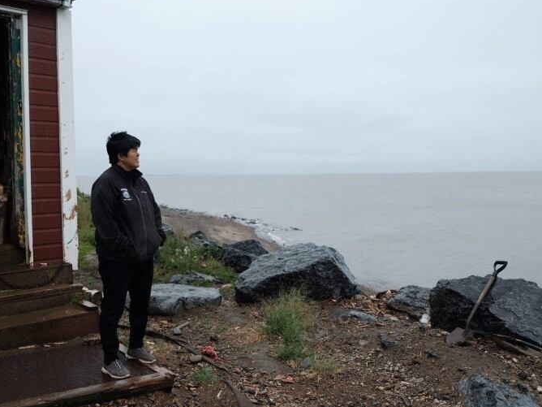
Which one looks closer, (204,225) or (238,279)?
(238,279)

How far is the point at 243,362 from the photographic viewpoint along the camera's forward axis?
5776 mm

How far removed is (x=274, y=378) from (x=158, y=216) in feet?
7.35

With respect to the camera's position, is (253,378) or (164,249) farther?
(164,249)

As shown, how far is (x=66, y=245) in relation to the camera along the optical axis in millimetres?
5800

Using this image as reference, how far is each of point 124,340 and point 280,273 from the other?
10.5 feet

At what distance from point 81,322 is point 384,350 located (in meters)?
3.58

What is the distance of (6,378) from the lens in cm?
421

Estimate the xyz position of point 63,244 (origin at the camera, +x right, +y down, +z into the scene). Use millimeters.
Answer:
(-2397, 479, 5784)

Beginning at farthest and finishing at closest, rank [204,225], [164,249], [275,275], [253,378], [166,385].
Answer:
[204,225] > [164,249] > [275,275] > [253,378] > [166,385]

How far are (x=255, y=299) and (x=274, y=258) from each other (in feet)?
3.49

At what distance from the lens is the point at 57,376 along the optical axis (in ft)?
14.0

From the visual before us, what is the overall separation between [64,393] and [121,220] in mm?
1405

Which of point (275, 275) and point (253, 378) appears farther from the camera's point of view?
point (275, 275)

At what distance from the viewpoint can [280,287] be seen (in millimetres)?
8033

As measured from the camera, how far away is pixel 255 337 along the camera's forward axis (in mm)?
6512

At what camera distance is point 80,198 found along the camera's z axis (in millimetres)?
16810

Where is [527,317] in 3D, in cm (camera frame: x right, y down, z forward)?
(311, 138, 617)

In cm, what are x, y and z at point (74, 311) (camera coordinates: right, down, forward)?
(-208, 114, 530)

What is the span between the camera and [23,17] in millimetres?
5367

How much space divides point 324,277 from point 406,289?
5.37ft

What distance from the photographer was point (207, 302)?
765 cm

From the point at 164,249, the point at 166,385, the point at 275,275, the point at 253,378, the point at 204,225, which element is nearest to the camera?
the point at 166,385
